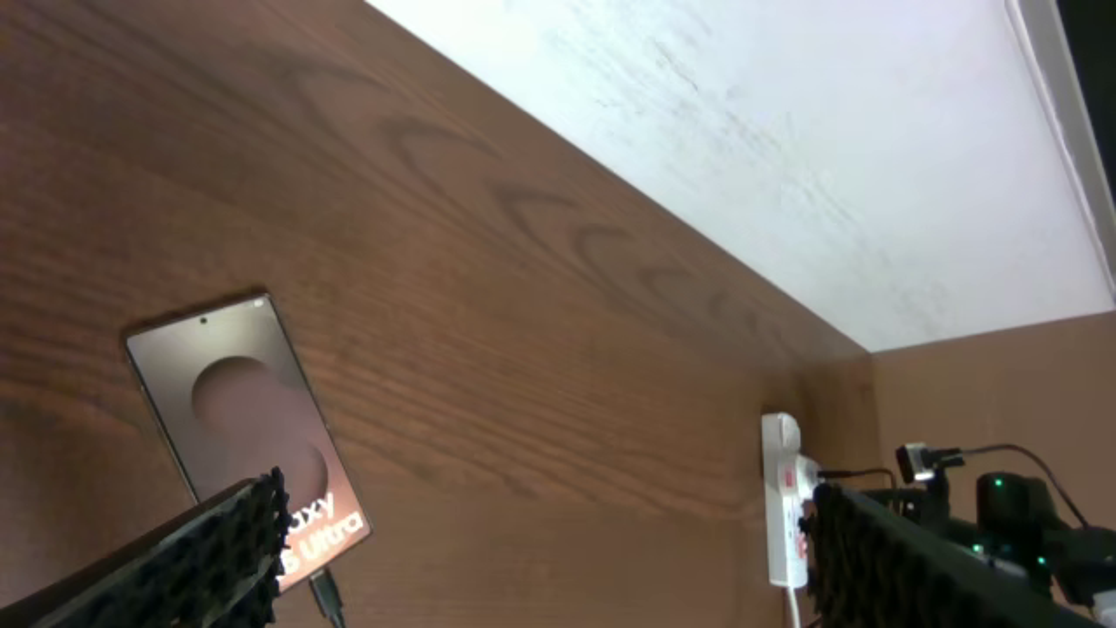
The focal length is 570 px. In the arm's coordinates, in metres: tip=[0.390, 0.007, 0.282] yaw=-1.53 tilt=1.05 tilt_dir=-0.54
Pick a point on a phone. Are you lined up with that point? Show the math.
Phone: at (215, 363)
Going straight down, the gripper lands at: (170, 517)
Offset right in the image ≈ 0.002 m
Offset up in the image ≈ 0.082 m
Image right, in the arm's axes = (cos(yaw), sin(yaw)) = (cos(-1.53), sin(-1.53)) = (0.041, -0.999)
Image up, in the arm's axes = (-sin(yaw), cos(yaw)) = (0.999, 0.041)
Move = offset right · image right + offset up · image up = 0.002 · (0.041, -0.999) + 0.082 · (0.999, 0.041) = (0.082, 0.001) m
Goal = tip + move = (0.390, 0.007) + (0.082, 0.001) = (0.472, 0.008) m
Distance to move = √(0.082² + 0.001²) = 0.082 m
Lined up (within 0.02 m)? 0.082 ≥ 0.02, so no
